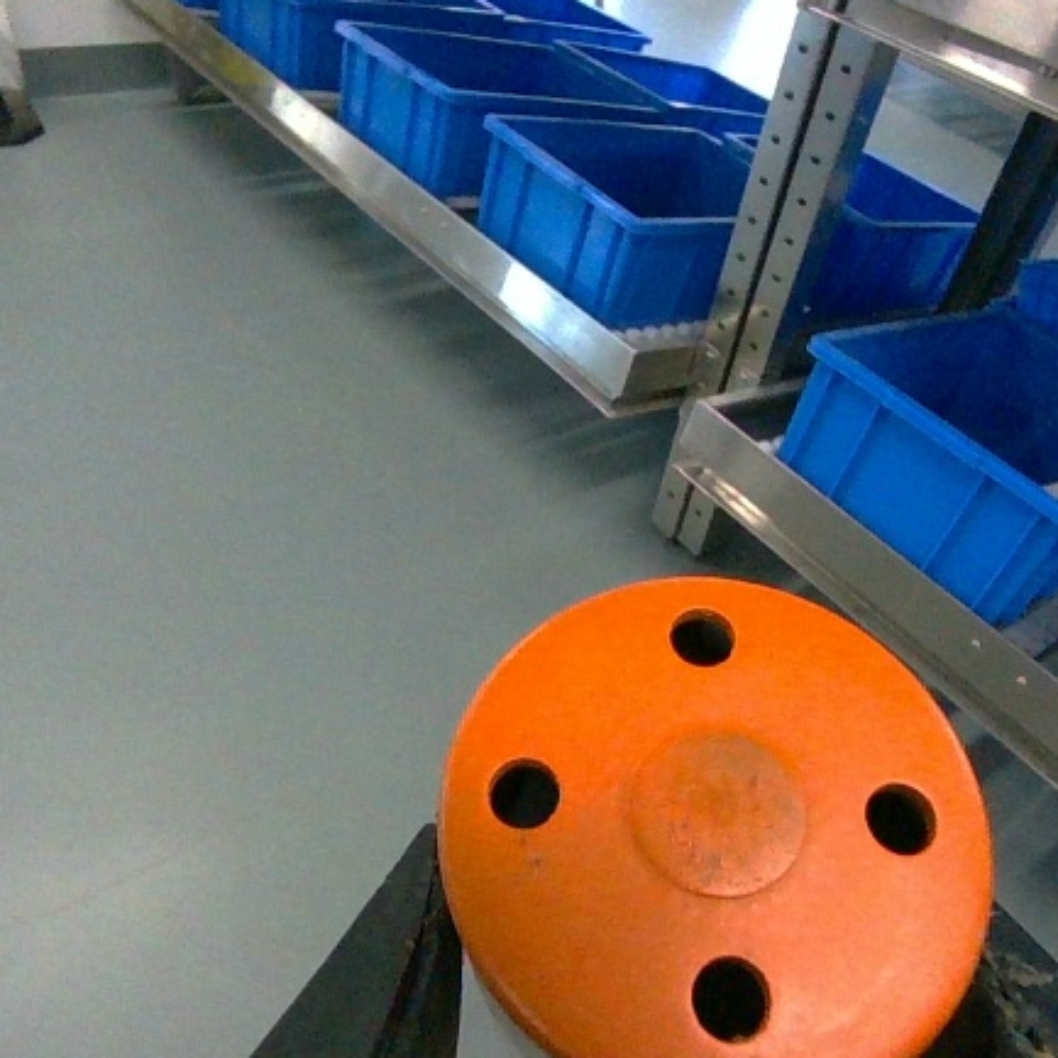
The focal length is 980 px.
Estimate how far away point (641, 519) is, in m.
1.642
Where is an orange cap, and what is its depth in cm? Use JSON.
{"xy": [719, 851], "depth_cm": 7.0}
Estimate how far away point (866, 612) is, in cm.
111.3
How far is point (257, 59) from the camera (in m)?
1.895
